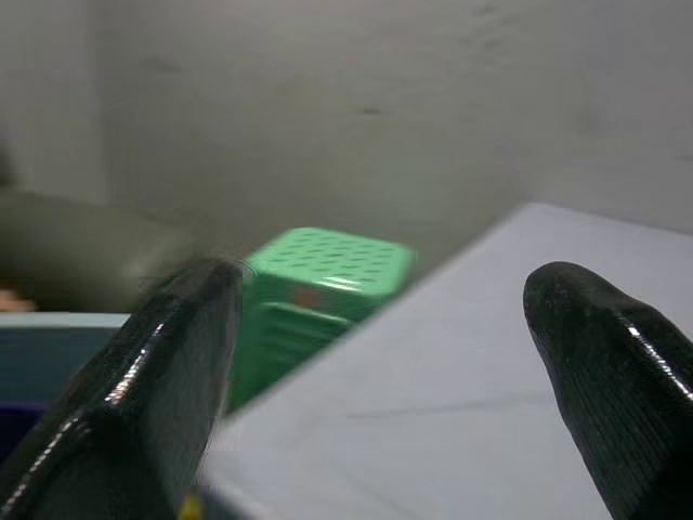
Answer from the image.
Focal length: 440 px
> Verify: the surface at (109, 406) has smaller depth from the camera than the surface at (295, 296). (yes/no)
yes
> Give the depth of the surface at (378, 387) relative to the camera. Measure in cm.
22.1 cm
> how far between the surface at (442, 434) and the surface at (430, 321)
Measure in cm.
11.0 cm
> does the surface at (430, 321) sit further than 20 cm away from the lens
(yes/no)
yes
